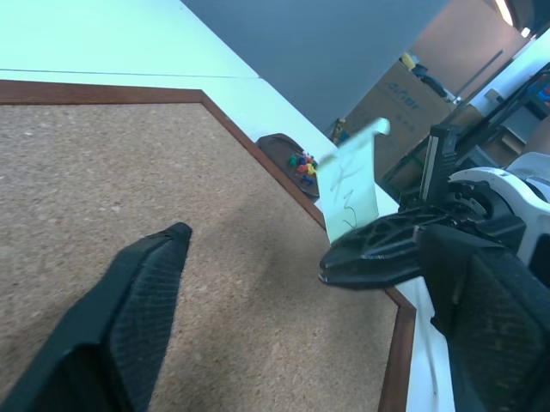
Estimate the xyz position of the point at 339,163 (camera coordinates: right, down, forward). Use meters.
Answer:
(0.035, -0.024, 0.183)

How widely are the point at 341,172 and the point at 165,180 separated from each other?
0.360 ft

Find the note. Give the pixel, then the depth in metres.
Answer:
(348, 184), 0.186 metres

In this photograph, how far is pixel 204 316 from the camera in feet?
0.540

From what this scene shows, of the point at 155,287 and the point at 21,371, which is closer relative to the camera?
the point at 155,287

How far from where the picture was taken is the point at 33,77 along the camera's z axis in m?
0.201

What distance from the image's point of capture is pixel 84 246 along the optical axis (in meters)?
0.149

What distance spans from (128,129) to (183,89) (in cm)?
10.3

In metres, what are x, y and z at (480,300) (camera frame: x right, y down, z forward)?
(0.044, 0.020, 0.071)

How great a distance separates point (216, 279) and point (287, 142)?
241 mm

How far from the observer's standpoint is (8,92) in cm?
17.7

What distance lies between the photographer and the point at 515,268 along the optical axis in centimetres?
6.9

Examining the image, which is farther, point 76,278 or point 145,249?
point 76,278

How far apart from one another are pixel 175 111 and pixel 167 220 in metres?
0.126

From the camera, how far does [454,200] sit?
0.643 feet

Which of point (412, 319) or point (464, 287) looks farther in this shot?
point (412, 319)

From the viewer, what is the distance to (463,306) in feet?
0.254

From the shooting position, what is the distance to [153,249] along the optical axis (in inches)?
3.13
